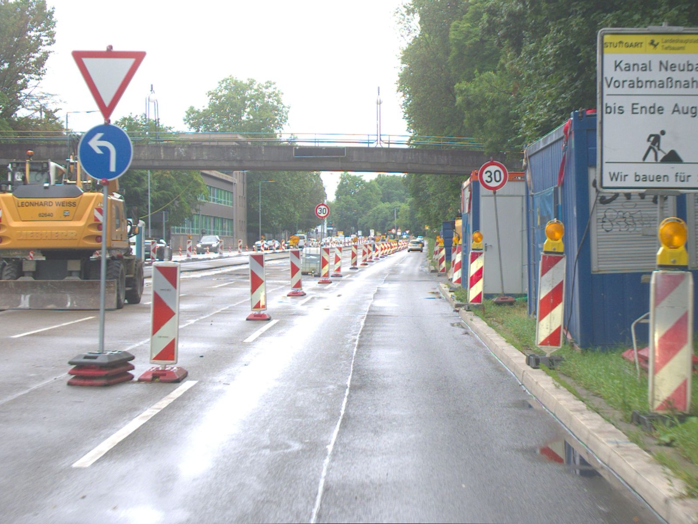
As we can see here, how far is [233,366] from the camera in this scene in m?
17.8

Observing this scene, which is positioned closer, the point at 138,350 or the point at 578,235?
the point at 578,235

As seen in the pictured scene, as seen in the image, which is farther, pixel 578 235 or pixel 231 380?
pixel 578 235

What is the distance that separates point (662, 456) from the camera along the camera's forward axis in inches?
388

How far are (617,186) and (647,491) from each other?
6248 millimetres

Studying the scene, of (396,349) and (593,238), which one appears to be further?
(396,349)

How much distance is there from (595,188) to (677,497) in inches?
361

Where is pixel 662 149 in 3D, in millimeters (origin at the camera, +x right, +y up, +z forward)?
(3085, 1100, 14677)

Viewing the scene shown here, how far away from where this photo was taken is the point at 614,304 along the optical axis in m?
17.1

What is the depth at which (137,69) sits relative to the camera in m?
15.5

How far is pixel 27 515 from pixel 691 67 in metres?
8.77

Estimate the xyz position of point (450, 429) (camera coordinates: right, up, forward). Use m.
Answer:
(0.83, -1.36, 12.19)

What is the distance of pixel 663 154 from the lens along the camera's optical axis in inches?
578

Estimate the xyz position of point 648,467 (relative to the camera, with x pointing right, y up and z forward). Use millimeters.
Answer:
(1888, -1287, 9420)

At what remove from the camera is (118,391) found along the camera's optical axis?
15.3 m

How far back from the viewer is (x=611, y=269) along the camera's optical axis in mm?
17112

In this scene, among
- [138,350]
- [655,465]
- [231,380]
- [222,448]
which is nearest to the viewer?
[655,465]

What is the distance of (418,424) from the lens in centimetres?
1251

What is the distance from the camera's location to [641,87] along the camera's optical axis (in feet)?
48.2

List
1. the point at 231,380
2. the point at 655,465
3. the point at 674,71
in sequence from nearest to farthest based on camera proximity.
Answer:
the point at 655,465, the point at 674,71, the point at 231,380

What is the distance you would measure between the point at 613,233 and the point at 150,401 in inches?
240

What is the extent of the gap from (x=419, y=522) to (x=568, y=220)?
440 inches

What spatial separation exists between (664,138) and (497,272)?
14929 millimetres
